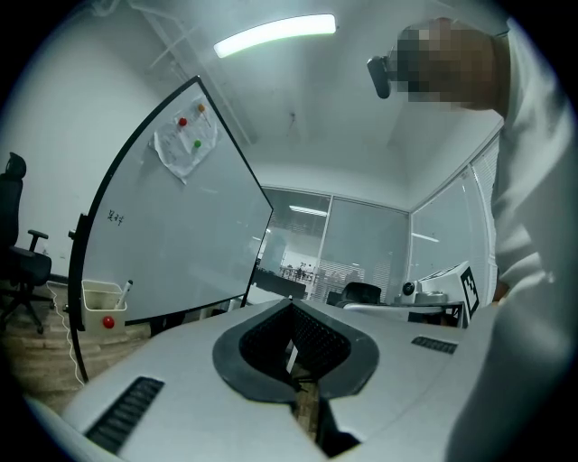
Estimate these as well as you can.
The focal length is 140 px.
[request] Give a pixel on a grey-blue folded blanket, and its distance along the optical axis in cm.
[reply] no grey-blue folded blanket visible
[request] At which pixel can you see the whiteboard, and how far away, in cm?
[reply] 180,226, 45 centimetres
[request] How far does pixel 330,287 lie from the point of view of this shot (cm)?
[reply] 172 centimetres
